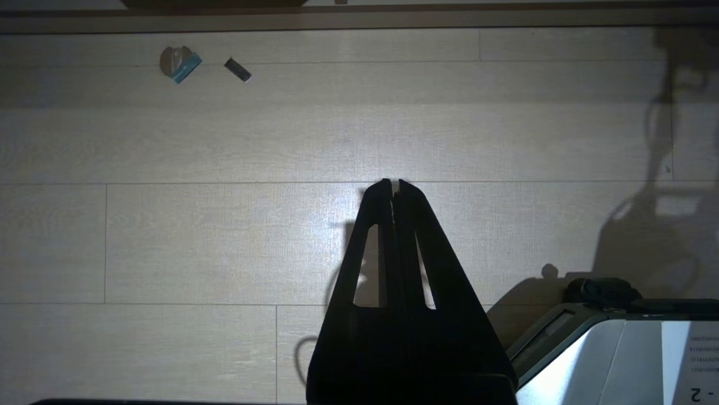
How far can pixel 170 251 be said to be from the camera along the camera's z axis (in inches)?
24.74

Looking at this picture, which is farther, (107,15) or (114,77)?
(114,77)

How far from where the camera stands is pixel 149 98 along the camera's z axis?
64.2 centimetres

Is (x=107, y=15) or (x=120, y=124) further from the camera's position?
(x=120, y=124)

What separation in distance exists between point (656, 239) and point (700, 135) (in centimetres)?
18.2

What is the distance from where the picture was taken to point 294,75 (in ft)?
2.09

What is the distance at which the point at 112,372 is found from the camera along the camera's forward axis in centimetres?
62.2

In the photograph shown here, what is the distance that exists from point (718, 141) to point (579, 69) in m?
0.25

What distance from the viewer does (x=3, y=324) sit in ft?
2.08

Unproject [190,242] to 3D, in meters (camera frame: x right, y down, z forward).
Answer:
(-0.277, 0.065, 0.628)

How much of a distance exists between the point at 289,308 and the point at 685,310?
50.3 centimetres

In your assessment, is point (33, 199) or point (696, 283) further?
point (33, 199)

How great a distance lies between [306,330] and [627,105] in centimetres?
63.4

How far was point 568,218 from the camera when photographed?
615 mm

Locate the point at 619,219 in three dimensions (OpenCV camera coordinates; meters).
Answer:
(0.418, 0.027, 0.613)

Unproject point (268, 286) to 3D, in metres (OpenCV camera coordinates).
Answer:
(-0.147, 0.135, 0.620)

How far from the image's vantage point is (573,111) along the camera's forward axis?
0.62 m

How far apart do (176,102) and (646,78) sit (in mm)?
772

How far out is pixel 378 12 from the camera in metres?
0.58

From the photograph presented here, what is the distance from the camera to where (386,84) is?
0.63 metres

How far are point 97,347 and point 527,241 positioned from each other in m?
0.72
